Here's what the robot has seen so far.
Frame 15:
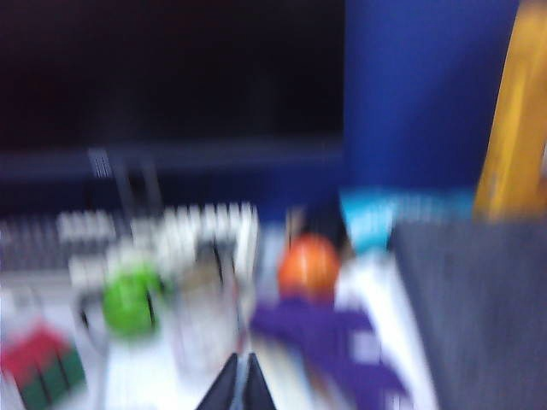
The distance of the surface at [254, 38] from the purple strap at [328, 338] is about 32.1cm.
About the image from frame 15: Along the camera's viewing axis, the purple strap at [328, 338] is 34.9cm out.
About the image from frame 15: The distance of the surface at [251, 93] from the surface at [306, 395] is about 32.6cm.
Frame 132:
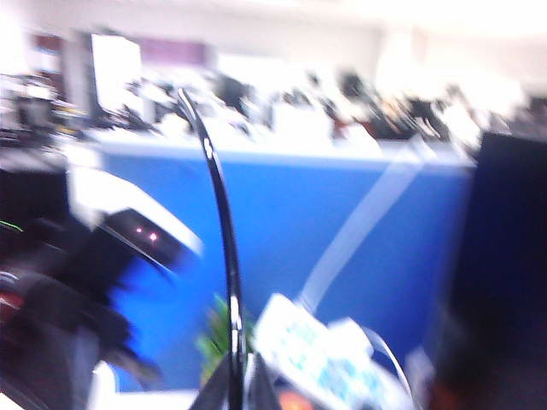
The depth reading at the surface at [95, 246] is 24.4cm.
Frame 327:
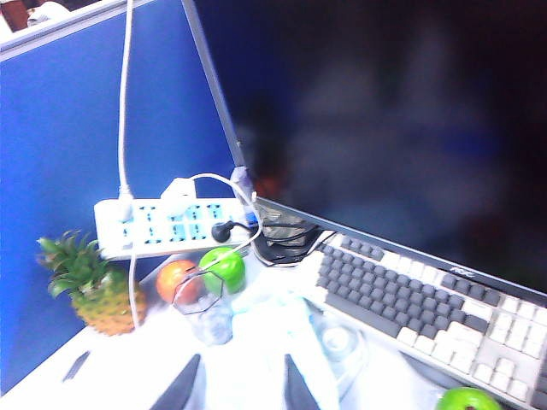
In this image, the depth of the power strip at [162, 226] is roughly 67.6cm.
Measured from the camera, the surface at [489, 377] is 47.0cm away.
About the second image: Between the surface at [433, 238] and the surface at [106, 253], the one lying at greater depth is the surface at [433, 238].
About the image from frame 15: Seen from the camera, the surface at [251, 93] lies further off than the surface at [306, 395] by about 8.7cm.
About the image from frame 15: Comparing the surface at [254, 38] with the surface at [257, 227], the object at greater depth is the surface at [257, 227].
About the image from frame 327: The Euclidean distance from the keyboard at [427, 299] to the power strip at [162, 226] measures 44.2cm.
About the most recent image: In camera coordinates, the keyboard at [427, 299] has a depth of 55.5cm.
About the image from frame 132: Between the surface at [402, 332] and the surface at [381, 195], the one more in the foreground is the surface at [381, 195].
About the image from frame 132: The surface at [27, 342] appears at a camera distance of 20.9cm.
